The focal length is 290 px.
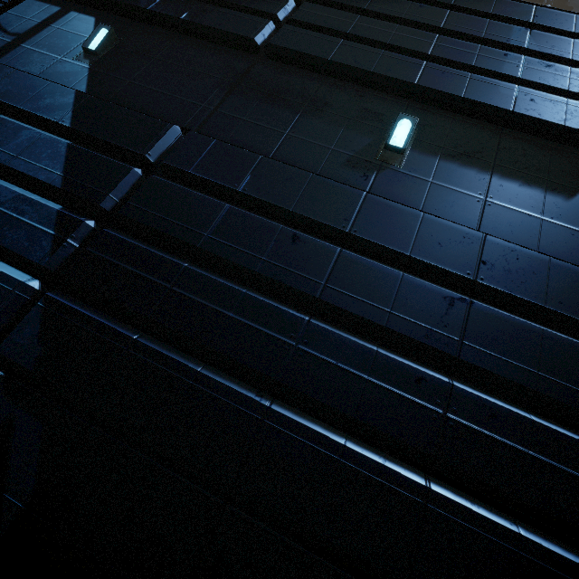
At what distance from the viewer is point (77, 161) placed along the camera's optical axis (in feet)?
12.8

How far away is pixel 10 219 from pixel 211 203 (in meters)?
2.41

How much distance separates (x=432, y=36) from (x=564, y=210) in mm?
3919

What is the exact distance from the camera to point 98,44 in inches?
204

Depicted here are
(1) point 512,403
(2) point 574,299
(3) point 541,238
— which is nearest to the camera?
(1) point 512,403

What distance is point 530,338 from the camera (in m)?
2.96

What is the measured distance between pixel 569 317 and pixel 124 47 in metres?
8.04

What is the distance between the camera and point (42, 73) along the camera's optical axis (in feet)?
16.4

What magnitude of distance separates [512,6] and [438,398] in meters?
7.85

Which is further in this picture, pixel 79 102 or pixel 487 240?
pixel 79 102

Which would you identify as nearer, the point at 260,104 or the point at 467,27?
the point at 260,104

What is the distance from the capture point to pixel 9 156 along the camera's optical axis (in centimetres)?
392

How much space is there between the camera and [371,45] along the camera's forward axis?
5223mm

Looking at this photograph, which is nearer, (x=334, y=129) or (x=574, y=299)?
(x=574, y=299)

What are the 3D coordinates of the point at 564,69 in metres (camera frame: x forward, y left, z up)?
(4.88, -4.65, 3.72)

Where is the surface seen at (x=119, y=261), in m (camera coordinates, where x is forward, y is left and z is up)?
(3.28, 1.92, 0.32)

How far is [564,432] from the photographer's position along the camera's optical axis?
2.61 metres

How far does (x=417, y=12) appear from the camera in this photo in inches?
220

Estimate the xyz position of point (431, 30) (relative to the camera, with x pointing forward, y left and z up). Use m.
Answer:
(5.43, -2.67, 4.86)

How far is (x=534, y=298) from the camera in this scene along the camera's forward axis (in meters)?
3.15

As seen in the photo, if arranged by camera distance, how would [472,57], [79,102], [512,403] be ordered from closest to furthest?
[512,403]
[79,102]
[472,57]

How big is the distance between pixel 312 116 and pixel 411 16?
3.23 meters

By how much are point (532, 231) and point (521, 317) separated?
1295mm
